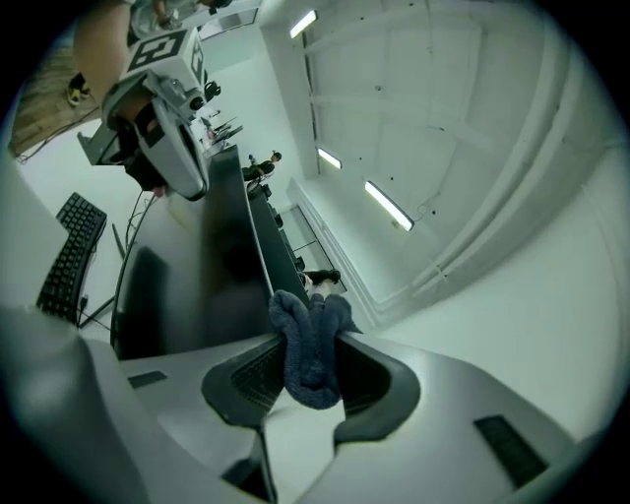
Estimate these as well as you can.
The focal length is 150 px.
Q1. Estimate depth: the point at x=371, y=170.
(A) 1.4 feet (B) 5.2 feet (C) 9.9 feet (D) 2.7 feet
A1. (C)

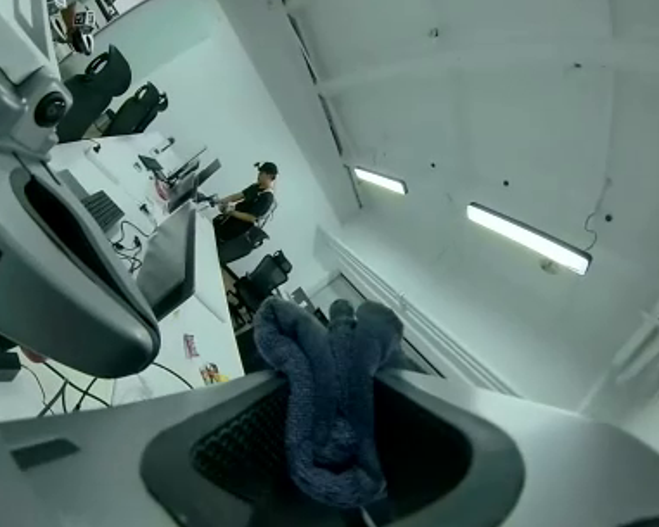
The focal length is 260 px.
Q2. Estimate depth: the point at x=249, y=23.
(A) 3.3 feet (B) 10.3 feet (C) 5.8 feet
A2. (B)

